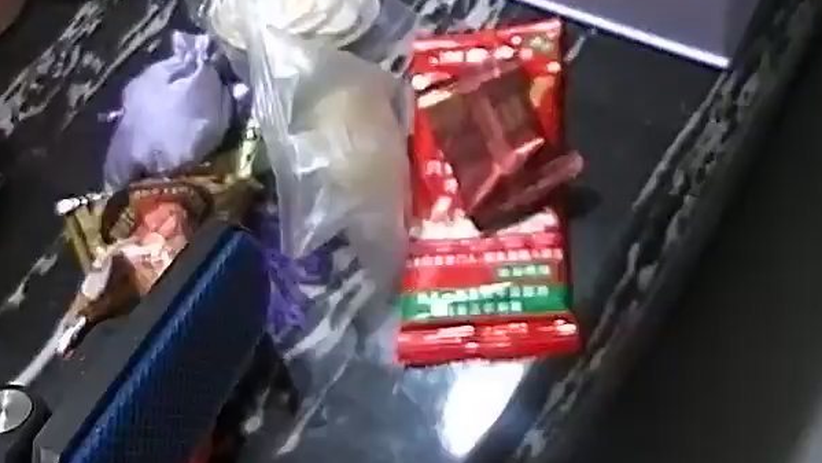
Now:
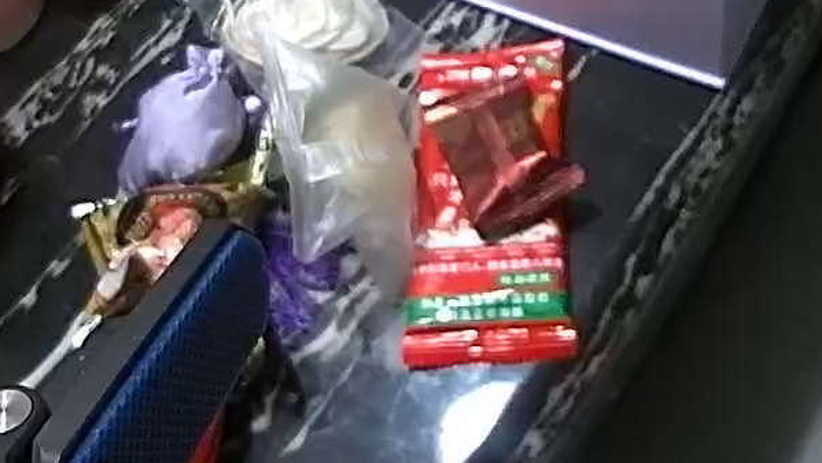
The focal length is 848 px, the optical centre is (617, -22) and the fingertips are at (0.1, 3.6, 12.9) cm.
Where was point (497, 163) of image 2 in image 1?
[493, 150]
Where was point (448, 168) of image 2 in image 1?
[442, 156]
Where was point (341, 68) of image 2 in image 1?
[329, 53]
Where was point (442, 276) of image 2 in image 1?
[437, 270]
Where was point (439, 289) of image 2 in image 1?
[435, 283]
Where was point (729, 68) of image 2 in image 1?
[733, 47]
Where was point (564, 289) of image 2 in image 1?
[564, 281]
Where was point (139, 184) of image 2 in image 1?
[124, 178]
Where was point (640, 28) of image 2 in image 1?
[640, 6]
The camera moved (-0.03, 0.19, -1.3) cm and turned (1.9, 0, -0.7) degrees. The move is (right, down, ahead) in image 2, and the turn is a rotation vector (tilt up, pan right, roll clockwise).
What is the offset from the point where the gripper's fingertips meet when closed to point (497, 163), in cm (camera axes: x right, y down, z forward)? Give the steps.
Same point in image 1: (493, 150)
Lens distortion: small
With the camera's turn undone = (493, 150) rotated by (-1.9, 0, 0.7) degrees = (490, 178)
Shift in y = 178 - 163 = 15 px
Pixels from centre = 178 - (-22) = 200 px
Depth = (focal length * move down - pixels from centre * move ahead) / shift = (848 * 0.19 - 200 * (-1.3)) / 15 = (161.12 - (-260)) / 15 = 421.12 / 15 = 28.1 cm
Right of the camera: about -4.1 cm
Down from the camera: about 6.3 cm
Offset = (right, down, depth) - fingertips = (-4.1, 6.3, 28.1) - (0.1, 3.6, 12.9) = (-4.2, 2.7, 15.2) cm
Between the fingers? no
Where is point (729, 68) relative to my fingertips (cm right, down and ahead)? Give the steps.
Same point in image 1: (733, 47)
Lens distortion: small
With the camera's turn undone = (733, 47) rotated by (-1.9, 0, 0.7) degrees = (732, 77)
Shift in y = 77 - 68 = 9 px, too small to triangulate
Depth: about 33.6 cm
Right of the camera = (x - centre x) * depth / focal length = (729 - 617) * 33.6 / 848 = 4.4 cm
Down from the camera = (y - centre y) * depth / focal length = (68 - (-22)) * 33.6 / 848 = 3.6 cm
Offset = (right, down, depth) - fingertips = (4.4, 3.6, 33.6) - (0.1, 3.6, 12.9) = (4.3, 0.0, 20.7) cm
Between the fingers? no
